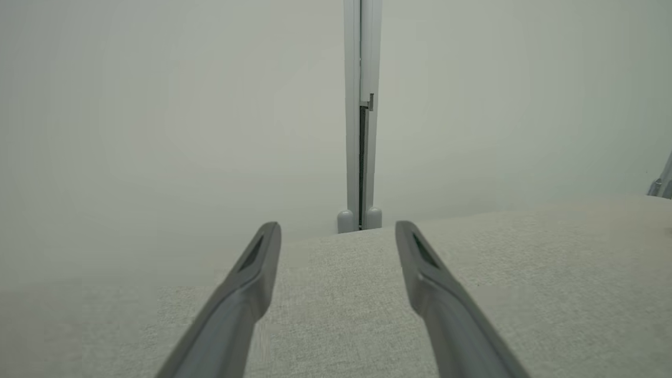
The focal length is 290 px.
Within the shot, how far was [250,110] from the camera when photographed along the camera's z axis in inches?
22.49

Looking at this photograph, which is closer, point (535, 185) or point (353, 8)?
point (353, 8)

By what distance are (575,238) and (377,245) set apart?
0.24m

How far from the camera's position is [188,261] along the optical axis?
33.7 centimetres

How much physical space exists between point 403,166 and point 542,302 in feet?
1.56

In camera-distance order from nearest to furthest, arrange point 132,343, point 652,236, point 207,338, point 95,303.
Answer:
1. point 207,338
2. point 132,343
3. point 95,303
4. point 652,236

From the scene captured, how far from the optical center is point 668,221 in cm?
35.9

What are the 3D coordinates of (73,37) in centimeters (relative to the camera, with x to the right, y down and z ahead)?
(-42.3, -24.5, 47.3)

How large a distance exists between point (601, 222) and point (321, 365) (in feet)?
1.35

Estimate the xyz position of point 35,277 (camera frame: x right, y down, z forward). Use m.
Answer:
(-0.652, 0.191, 0.605)

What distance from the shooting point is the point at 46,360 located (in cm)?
20.6

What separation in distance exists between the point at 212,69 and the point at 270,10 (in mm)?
143

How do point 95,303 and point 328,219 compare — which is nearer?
point 95,303

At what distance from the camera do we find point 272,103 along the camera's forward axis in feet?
1.88

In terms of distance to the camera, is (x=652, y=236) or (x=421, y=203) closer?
(x=652, y=236)

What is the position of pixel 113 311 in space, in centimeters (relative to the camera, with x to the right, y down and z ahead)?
(-20.3, 11.1, 25.7)

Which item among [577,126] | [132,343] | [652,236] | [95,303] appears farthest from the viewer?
[577,126]

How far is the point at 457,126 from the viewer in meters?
0.67

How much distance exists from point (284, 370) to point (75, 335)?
18.6 centimetres

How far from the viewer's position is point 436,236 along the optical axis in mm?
350

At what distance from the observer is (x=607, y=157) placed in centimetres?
77.5

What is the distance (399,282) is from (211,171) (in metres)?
0.47

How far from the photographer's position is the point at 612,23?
2.070 feet
